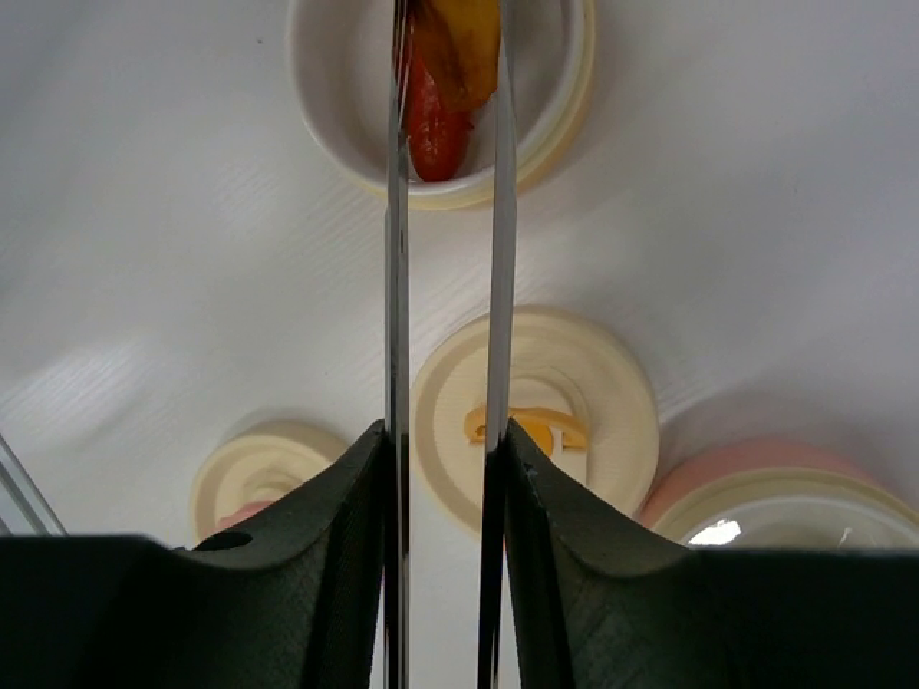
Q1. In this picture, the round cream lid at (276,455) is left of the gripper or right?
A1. Left.

